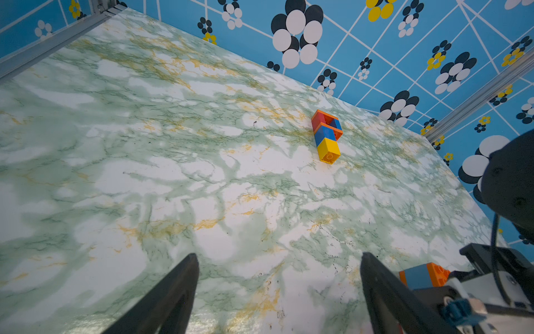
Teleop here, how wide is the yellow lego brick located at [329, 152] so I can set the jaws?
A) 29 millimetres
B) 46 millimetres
B)
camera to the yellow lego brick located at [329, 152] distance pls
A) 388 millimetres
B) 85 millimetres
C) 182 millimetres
A)
